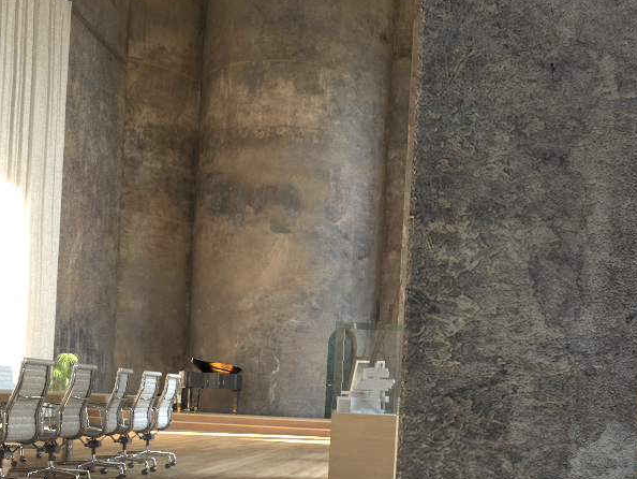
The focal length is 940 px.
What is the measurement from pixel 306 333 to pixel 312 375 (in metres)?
1.04

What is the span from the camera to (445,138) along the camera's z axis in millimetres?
1769

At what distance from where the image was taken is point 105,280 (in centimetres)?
2330

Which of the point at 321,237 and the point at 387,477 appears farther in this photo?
the point at 321,237

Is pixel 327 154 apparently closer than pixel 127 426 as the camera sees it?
No

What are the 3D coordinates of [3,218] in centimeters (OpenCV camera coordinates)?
(-563, -32, 1778)

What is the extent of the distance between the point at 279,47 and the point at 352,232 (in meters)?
4.74

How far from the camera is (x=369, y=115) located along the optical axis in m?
24.8

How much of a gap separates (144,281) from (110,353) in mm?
2030

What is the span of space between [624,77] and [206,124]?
78.6 ft

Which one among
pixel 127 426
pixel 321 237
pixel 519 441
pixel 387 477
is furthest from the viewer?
pixel 321 237

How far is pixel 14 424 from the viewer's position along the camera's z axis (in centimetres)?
676

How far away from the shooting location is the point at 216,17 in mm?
25531

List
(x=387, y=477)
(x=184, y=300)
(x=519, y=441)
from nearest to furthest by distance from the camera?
(x=519, y=441) < (x=387, y=477) < (x=184, y=300)

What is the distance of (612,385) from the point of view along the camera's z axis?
1653 millimetres

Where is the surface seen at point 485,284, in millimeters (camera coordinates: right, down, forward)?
(303, 79, 1714)

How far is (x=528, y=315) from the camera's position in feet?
5.56

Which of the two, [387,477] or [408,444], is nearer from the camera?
[408,444]

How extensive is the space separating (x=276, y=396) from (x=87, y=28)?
9.23 meters

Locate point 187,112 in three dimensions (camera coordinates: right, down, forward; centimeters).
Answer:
(-337, -320, 2582)

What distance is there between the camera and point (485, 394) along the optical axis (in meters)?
1.68

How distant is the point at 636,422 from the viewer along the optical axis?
5.37 feet

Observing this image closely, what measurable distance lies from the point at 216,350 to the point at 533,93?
877 inches
